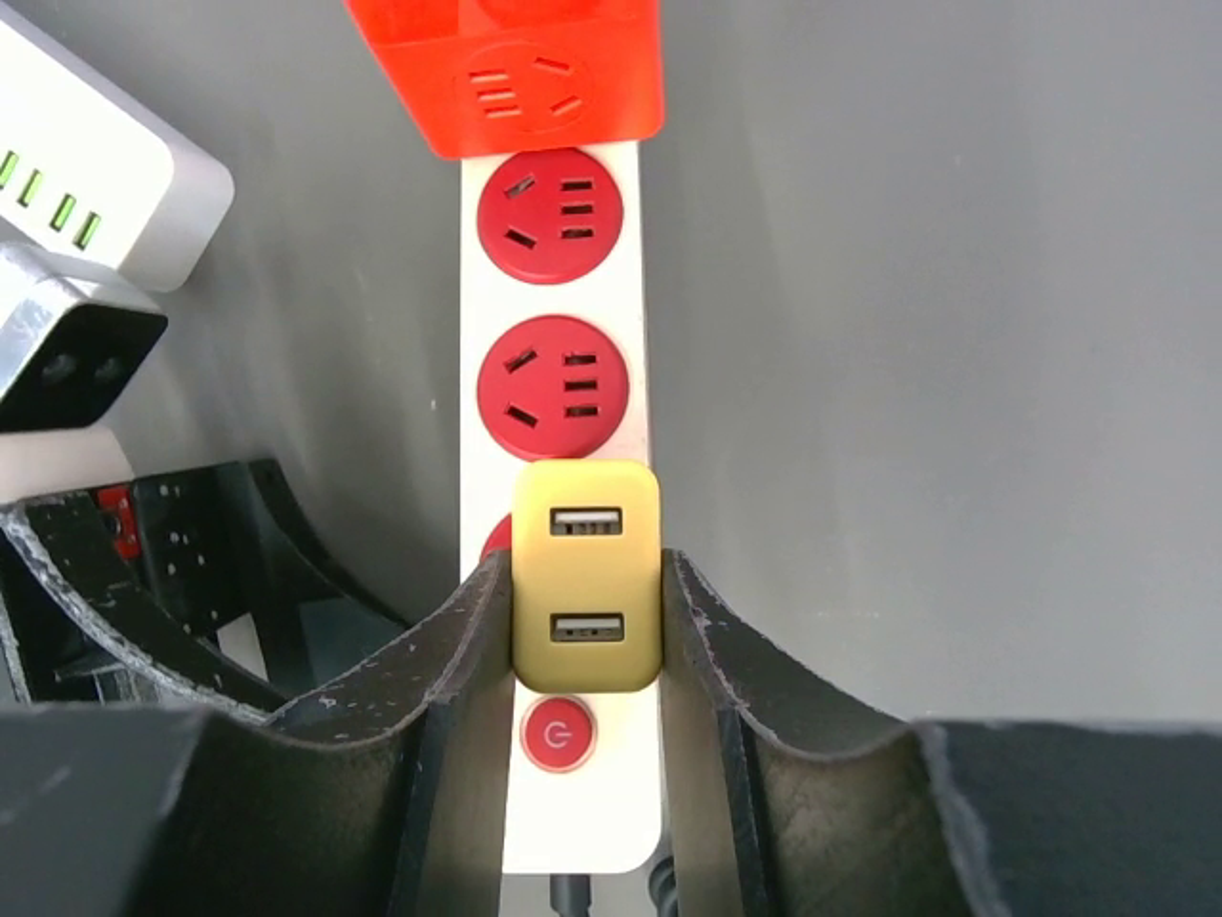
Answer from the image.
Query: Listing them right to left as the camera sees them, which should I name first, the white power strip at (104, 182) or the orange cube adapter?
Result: The orange cube adapter.
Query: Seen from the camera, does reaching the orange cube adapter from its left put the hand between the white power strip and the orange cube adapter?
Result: Yes.
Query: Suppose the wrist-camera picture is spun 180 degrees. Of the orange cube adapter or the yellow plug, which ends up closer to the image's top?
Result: The yellow plug.
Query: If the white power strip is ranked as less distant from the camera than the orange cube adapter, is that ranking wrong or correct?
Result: Wrong.
